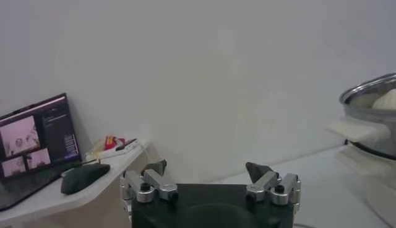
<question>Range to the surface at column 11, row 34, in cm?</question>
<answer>71.8 centimetres from the camera.</answer>
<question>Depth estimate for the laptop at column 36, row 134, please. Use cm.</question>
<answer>It's roughly 74.8 centimetres from the lens.</answer>
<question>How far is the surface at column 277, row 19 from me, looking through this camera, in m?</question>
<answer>The surface at column 277, row 19 sits about 0.595 metres away.</answer>
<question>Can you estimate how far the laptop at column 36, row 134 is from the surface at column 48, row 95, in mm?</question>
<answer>It comes to 151 millimetres.</answer>
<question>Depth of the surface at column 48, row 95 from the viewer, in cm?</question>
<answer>Somewhere near 74.3 centimetres.</answer>
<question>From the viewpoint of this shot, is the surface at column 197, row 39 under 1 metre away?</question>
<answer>yes</answer>
